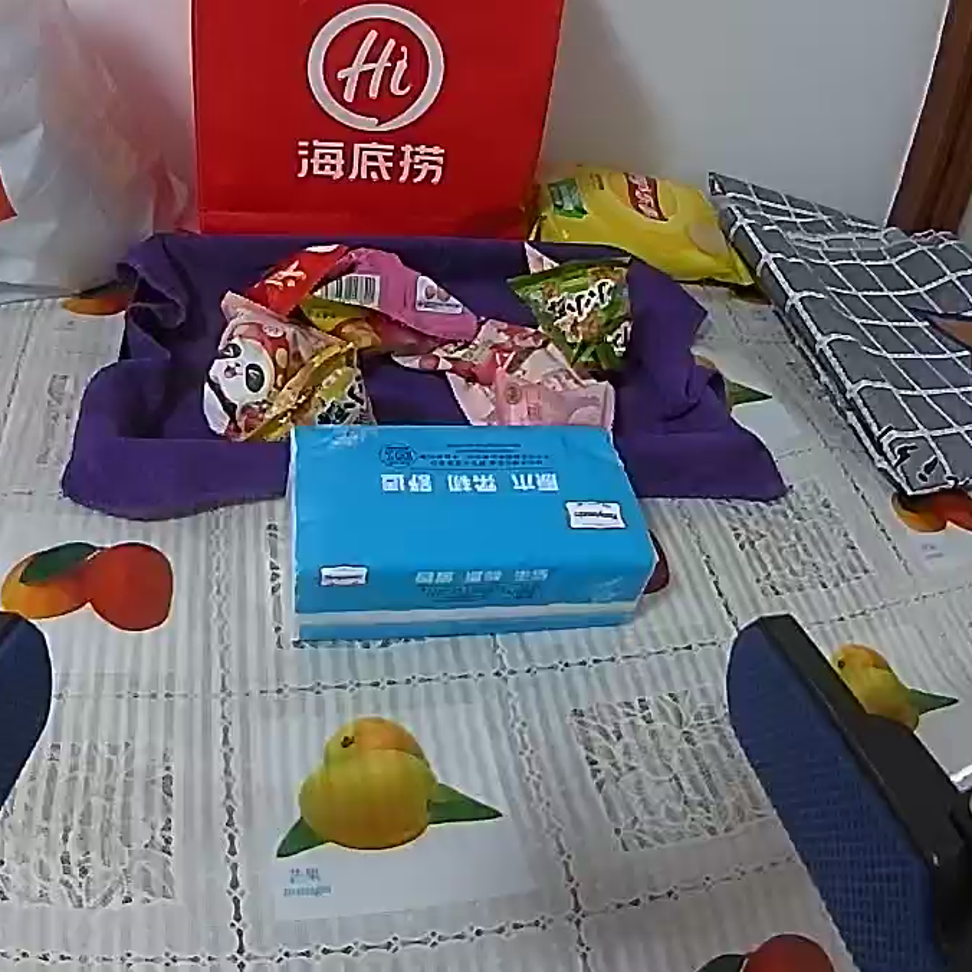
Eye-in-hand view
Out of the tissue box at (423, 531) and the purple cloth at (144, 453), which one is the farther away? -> Farther: the purple cloth
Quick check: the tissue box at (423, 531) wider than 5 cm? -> Yep
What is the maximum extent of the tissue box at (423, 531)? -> 15.4 cm end to end.
